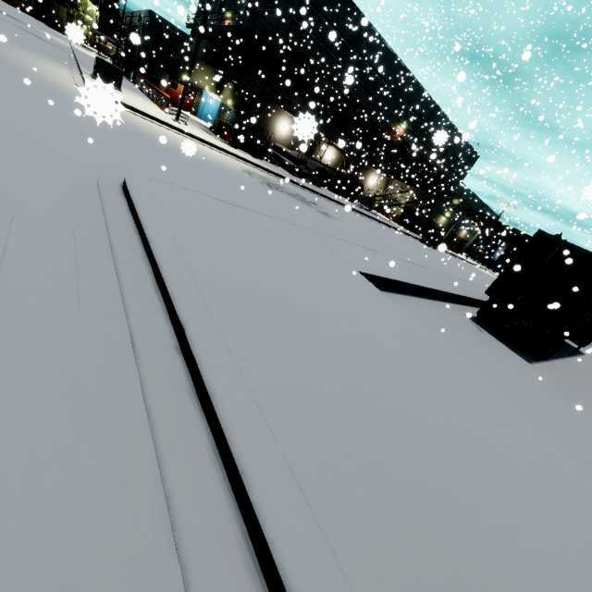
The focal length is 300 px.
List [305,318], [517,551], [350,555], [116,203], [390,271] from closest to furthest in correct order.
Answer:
[350,555] < [517,551] < [305,318] < [116,203] < [390,271]

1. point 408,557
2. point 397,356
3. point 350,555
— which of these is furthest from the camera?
point 397,356

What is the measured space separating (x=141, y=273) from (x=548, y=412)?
8.72 metres

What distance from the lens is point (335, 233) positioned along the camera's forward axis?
1290cm

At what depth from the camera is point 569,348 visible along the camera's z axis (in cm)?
1900

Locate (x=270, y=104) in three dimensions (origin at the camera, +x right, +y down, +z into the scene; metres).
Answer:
(-2.46, -18.48, 28.64)

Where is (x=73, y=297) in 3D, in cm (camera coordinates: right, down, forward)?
(-219, 1, 291)

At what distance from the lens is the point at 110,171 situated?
20.9 ft

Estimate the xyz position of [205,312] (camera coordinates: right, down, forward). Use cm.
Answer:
(-98, 18, 323)

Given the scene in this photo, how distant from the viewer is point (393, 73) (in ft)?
109

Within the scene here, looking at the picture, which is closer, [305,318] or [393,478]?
[393,478]

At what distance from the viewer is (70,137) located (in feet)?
23.2

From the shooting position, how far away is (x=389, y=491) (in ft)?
7.89

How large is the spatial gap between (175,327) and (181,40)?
81.4 metres

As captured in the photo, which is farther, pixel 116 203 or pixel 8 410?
pixel 116 203

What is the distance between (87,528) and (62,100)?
43.3 ft

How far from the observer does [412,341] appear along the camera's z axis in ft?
17.9

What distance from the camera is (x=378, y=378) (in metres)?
3.80

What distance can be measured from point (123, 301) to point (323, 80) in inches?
1365

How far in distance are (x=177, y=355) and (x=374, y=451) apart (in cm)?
203

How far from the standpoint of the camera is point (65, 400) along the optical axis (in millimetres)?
2102

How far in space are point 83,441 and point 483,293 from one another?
66.5 feet

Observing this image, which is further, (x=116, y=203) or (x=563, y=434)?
(x=563, y=434)
